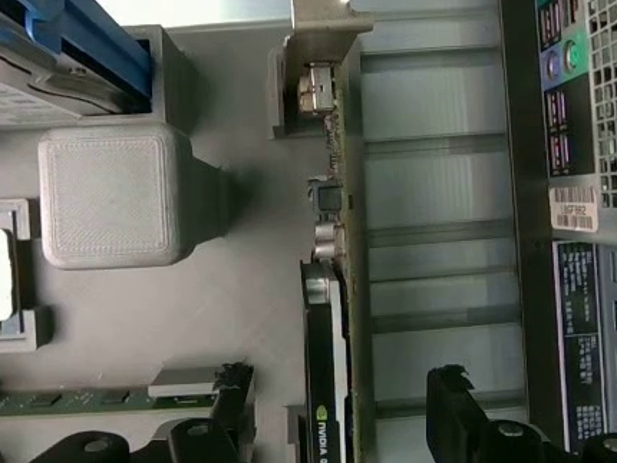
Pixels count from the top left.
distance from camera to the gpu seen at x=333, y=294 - 17.9 centimetres
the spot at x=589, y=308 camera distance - 24.2 centimetres
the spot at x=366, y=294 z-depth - 25.9 centimetres
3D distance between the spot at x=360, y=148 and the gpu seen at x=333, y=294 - 9.5 centimetres
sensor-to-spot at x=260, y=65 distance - 25.2 centimetres
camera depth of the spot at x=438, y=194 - 25.7 centimetres
